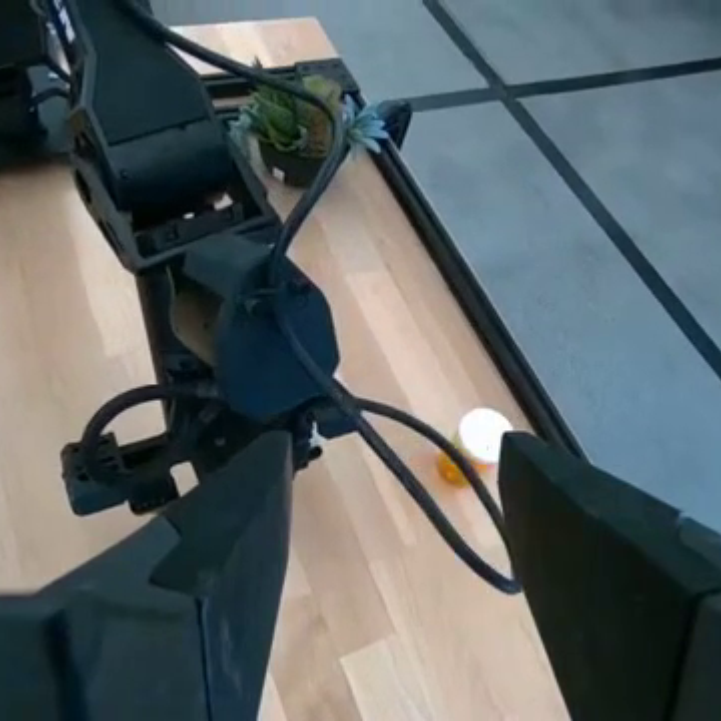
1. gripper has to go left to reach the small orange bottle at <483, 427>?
no
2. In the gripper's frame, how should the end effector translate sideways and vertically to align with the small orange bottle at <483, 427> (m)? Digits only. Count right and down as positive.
0.111, 0.174
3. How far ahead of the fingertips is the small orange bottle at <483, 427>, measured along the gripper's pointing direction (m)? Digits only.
0.355
